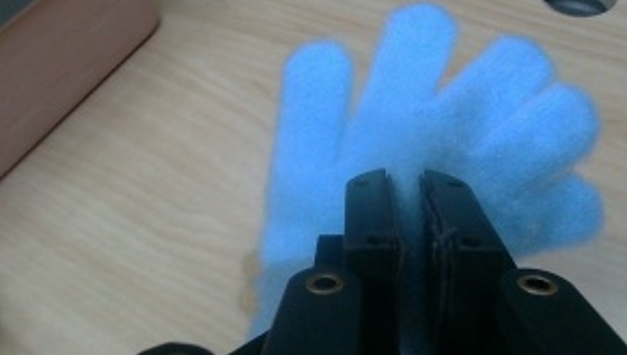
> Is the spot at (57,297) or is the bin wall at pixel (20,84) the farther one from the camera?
bin wall at pixel (20,84)
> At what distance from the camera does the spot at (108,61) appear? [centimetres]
34.1
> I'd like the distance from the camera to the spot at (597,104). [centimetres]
25.7
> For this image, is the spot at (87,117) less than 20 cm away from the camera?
No
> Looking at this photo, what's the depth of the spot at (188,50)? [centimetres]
34.8
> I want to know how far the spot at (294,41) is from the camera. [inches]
13.1
